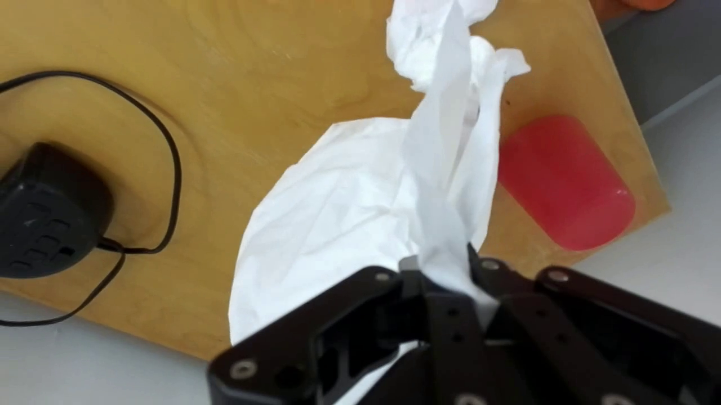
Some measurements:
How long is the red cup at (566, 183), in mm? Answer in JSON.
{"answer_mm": 103}
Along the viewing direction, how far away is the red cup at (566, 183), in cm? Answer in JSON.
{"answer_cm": 28.4}
